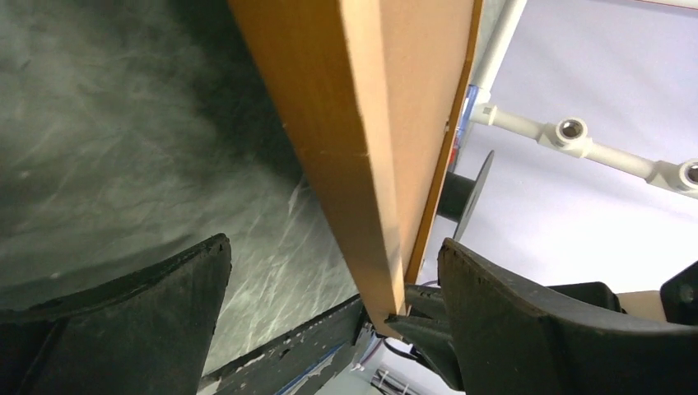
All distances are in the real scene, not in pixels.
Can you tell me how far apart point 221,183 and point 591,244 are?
2.512 feet

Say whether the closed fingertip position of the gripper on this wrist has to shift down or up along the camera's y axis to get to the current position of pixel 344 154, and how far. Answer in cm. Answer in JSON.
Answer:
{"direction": "up", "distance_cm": 2.9}

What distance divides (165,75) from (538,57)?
32.78 inches

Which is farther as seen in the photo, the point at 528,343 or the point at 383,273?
the point at 383,273

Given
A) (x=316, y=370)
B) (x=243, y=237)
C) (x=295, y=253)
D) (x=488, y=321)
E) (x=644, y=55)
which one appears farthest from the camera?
(x=644, y=55)

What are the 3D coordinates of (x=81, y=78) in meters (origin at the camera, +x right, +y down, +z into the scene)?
(-0.071, -0.032, 0.093)

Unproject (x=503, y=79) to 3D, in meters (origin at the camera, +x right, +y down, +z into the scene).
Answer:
(0.341, -0.264, 0.776)

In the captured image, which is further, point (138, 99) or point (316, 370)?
point (316, 370)

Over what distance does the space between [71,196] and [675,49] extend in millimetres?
939

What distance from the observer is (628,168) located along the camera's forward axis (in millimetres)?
475

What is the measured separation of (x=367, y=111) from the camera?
0.254 ft

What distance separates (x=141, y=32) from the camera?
0.335 feet

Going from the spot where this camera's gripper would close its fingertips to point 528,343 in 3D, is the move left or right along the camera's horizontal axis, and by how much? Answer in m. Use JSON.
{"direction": "right", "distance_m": 0.043}

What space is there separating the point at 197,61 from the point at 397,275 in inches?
4.92

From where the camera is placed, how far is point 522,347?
75 millimetres

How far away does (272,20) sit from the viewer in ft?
0.212

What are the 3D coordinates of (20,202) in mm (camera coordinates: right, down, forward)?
(-87, 1, 93)

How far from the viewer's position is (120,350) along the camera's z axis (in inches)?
2.98

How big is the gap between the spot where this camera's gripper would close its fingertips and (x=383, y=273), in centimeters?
2.8

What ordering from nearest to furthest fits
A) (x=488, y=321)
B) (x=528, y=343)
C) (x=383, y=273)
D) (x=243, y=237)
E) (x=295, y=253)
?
(x=528, y=343) → (x=488, y=321) → (x=383, y=273) → (x=243, y=237) → (x=295, y=253)

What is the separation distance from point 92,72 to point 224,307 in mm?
140

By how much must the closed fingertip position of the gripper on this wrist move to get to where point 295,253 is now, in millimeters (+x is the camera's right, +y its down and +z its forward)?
(-30, 20, 99)

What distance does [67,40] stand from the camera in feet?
0.287

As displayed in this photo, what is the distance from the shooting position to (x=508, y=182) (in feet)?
2.488

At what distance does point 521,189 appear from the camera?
747 millimetres

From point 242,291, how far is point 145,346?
12.6 cm

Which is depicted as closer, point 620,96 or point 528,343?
point 528,343
